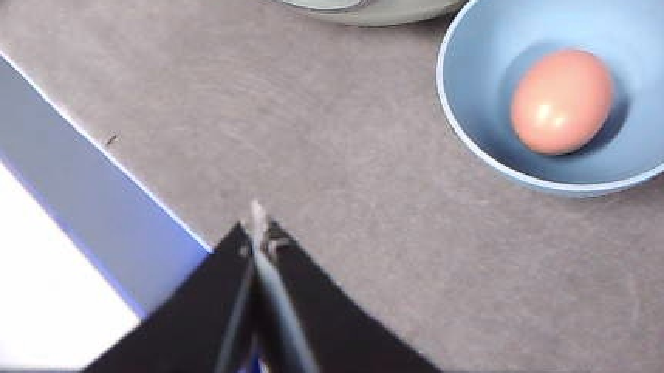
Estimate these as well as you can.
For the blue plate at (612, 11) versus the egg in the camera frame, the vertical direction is up.
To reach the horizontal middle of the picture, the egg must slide left.
